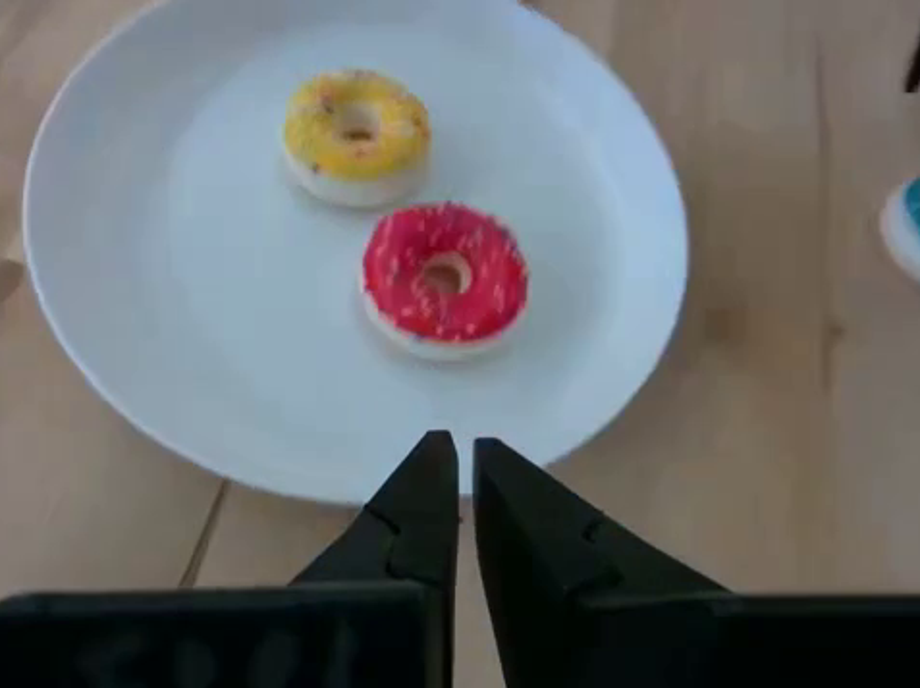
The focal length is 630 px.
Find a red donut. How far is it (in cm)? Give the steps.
Location: (444, 272)
Endpoints: (363, 279), (527, 279)
Apparent size = 527 − 363 = 164 px
Actual size ≈ 4.8 cm
Depth = focal length × actual size / apparent size = 630 × 4.8 / 164 = 18.4 cm
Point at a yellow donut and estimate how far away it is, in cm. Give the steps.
Location: (355, 124)
Endpoints: (286, 125), (429, 125)
Apparent size = 429 − 286 = 143 px
Actual size ≈ 4.5 cm
Depth = focal length × actual size / apparent size = 630 × 4.5 / 143 = 19.8 cm
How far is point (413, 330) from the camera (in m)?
0.172
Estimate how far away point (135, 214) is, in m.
0.190
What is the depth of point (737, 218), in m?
0.234
